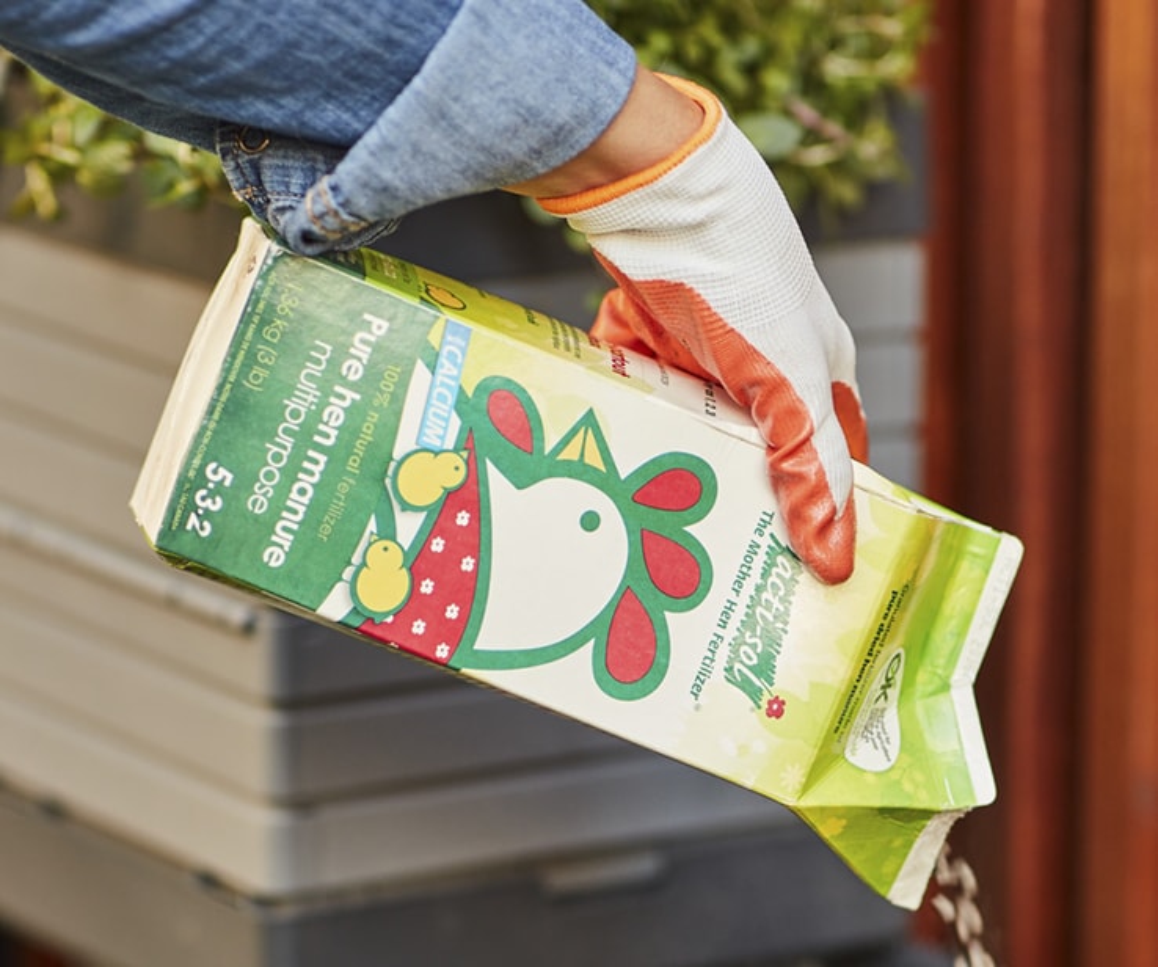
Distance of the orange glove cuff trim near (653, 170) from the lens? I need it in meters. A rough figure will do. 0.92 m
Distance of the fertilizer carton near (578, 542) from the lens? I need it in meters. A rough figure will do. 0.97 m
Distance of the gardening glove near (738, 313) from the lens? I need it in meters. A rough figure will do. 0.95 m
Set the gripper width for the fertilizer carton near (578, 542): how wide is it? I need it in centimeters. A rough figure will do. 12 cm
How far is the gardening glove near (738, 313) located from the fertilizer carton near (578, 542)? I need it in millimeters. 95 mm
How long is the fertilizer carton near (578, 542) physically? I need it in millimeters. 297 mm
